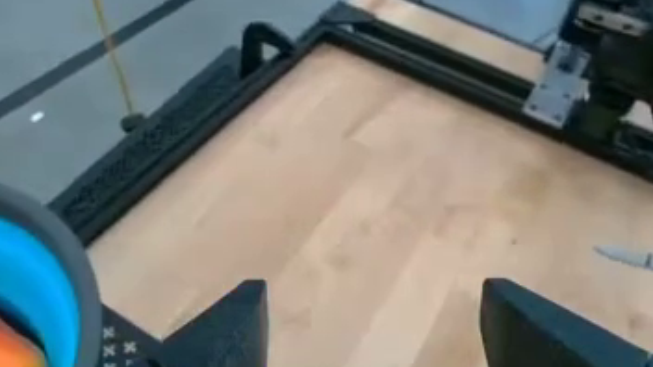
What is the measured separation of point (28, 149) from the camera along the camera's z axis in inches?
70.82

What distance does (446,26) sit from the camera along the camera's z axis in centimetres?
88.3

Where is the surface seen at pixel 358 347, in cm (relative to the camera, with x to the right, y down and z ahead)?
(2.7, 14.0, 50.8)

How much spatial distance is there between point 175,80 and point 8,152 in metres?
0.61

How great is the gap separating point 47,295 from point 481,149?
21.12 inches

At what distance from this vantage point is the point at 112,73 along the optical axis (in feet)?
6.90

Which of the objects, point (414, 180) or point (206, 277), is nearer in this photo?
point (206, 277)

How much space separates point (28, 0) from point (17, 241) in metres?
2.40

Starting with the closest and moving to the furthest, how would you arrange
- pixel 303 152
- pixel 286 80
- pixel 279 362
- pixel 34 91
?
pixel 279 362, pixel 303 152, pixel 286 80, pixel 34 91

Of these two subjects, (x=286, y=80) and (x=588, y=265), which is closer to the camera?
(x=588, y=265)

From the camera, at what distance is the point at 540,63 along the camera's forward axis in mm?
844

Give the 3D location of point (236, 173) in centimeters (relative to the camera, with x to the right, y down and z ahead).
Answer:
(-9.5, -1.1, 63.3)

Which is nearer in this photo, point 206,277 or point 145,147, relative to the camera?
point 206,277

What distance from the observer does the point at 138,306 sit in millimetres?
507

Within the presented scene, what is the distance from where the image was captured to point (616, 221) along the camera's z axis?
65.8 cm

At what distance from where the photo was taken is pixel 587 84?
2.513 ft

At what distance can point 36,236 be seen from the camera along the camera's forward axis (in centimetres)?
29.5

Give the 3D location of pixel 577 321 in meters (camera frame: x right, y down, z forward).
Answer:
(0.036, 0.020, 0.086)

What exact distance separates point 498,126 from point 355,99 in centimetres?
18.0

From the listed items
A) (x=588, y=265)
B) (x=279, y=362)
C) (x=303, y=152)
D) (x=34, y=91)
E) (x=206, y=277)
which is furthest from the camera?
(x=34, y=91)

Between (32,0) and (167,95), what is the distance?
0.80 metres

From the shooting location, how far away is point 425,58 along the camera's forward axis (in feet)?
2.66

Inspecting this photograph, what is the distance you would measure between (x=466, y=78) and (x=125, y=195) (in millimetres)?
456
